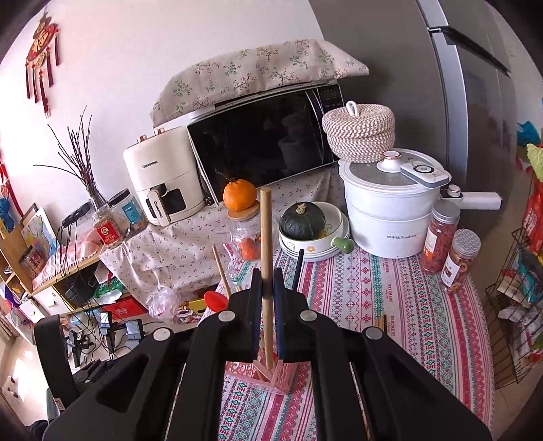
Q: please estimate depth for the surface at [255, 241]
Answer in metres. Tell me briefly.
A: Looks like 0.549m.
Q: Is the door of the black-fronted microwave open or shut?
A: The microwave door is shut.
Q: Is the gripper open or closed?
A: Partly open.
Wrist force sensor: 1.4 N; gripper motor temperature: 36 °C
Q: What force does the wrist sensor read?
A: 1.4 N
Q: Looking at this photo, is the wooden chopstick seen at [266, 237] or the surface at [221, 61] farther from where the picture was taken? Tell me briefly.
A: The surface at [221, 61], by depth.
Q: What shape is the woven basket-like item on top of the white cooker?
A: It is round, with a domed top.
